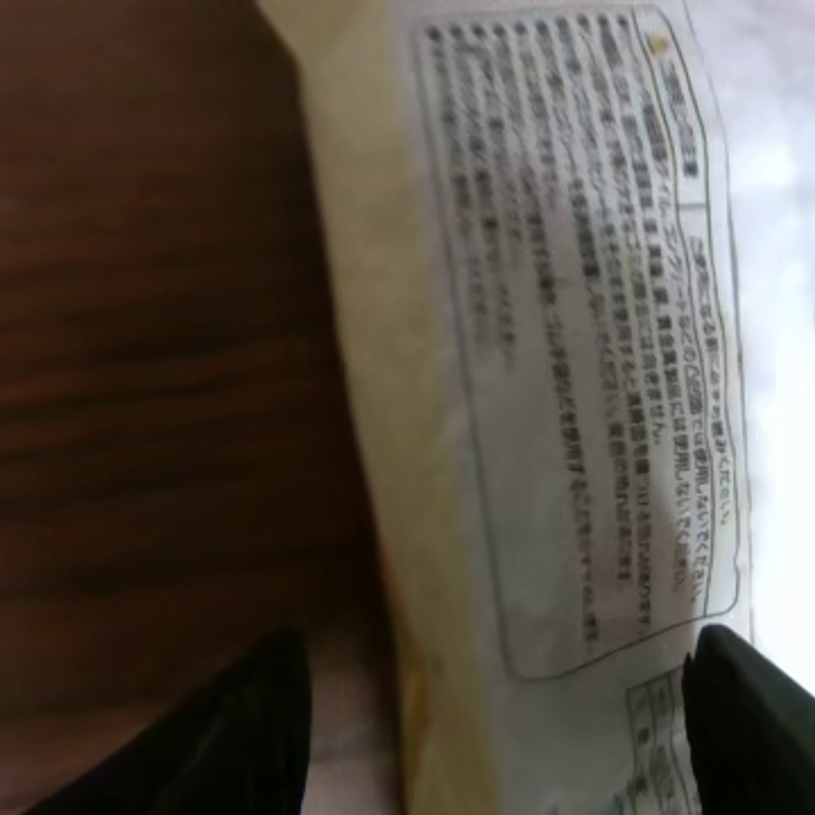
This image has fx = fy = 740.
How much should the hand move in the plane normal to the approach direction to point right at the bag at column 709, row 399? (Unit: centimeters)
Right by 2.7 cm, up by 3.5 cm.

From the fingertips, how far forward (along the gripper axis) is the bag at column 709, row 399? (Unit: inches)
0.3 in.

